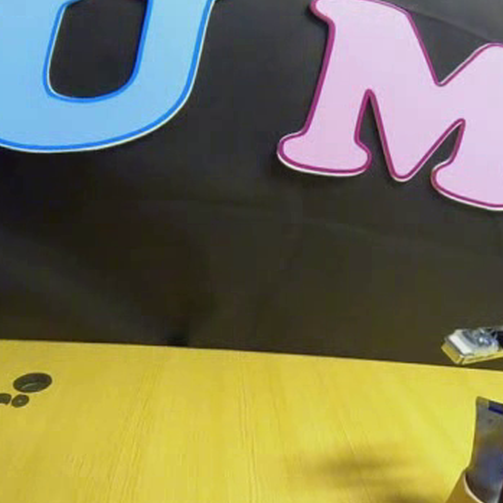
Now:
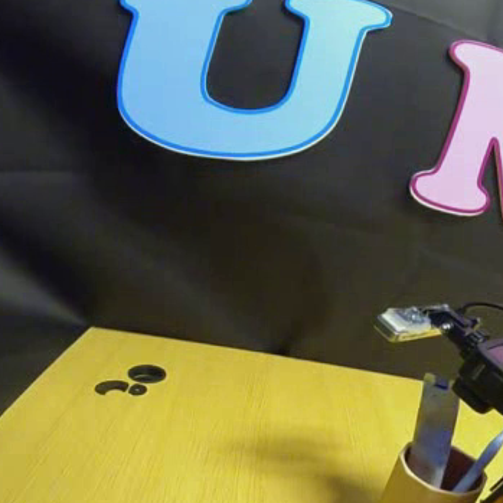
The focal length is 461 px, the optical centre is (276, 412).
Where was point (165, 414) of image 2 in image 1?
[48, 423]
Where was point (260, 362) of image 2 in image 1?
[155, 356]
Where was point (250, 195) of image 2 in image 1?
[110, 184]
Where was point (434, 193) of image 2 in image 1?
[306, 156]
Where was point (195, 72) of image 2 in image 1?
[38, 69]
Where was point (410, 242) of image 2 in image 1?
[287, 211]
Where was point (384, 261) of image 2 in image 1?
[263, 234]
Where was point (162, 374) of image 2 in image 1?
[48, 380]
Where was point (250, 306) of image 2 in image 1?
[132, 299]
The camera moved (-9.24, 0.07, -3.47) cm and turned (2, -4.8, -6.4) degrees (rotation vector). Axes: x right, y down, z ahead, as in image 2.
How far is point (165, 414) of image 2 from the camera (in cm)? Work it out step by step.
Same point in image 1: (48, 423)
Lens distortion: too large to triangulate
Estimated depth: about 54.5 cm
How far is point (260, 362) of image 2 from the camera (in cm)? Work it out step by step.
Same point in image 1: (155, 356)
Lens distortion: too large to triangulate
Estimated depth: about 71.7 cm
